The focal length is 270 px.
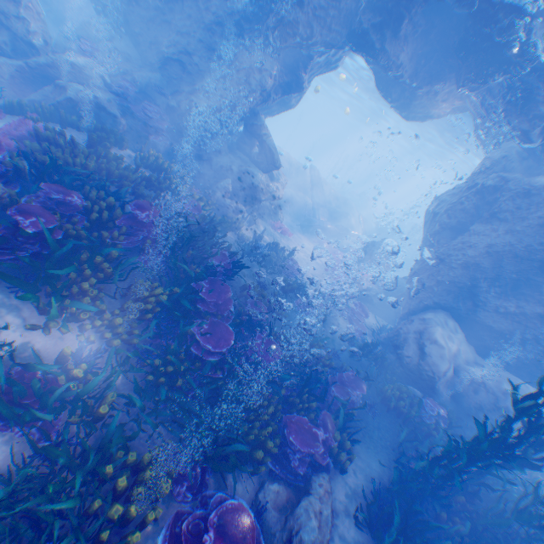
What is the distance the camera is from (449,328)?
1167 cm

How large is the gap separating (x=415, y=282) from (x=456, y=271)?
6.56 ft

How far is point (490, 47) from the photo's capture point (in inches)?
364

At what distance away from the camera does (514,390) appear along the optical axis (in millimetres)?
5746

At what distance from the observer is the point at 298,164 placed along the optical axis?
2861 cm

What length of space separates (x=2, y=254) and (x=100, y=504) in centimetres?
441

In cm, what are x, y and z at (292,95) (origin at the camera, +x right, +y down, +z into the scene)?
(125, -1058, 1631)

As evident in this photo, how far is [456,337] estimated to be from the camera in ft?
36.8

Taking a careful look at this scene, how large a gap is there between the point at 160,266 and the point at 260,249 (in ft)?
27.8

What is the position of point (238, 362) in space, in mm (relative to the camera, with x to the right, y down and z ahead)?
(-932, 2512, 7547)

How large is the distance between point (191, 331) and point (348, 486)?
579 cm

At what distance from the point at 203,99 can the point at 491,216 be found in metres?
14.2

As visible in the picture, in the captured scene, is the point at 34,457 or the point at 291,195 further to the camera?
the point at 291,195

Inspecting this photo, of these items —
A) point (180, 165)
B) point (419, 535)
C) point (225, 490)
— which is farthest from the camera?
point (180, 165)

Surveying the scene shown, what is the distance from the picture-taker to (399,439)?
29.8ft

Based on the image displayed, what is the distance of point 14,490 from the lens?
3.94m

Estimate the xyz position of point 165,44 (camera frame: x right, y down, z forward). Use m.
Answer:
(-5.36, -11.43, 13.67)

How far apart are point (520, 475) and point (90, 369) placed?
14.2 meters

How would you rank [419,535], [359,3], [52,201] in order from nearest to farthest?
[52,201], [419,535], [359,3]

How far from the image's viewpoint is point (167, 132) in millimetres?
13555

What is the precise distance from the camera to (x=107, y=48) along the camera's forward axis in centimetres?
1438

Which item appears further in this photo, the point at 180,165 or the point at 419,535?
the point at 180,165

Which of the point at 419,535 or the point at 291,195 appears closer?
the point at 419,535
